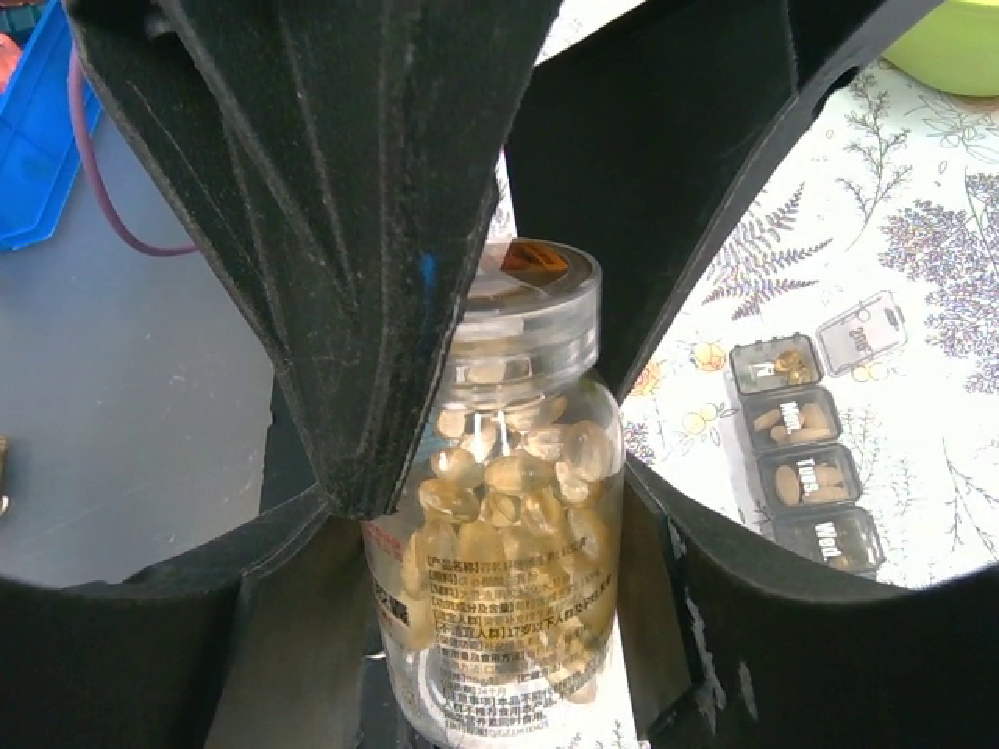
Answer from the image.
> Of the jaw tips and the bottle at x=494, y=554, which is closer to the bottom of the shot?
the bottle at x=494, y=554
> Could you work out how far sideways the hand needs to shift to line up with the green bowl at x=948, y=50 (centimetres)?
22.8 cm to the right
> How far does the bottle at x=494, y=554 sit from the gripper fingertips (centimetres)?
5.1 cm
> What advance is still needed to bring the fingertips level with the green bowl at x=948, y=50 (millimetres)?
247 mm
